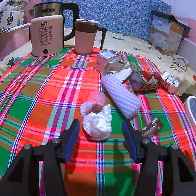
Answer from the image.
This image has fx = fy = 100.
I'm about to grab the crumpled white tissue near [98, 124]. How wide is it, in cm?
4.2
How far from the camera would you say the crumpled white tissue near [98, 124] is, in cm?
13.1
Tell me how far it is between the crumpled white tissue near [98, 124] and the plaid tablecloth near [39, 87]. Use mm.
168
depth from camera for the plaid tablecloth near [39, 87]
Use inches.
8.1
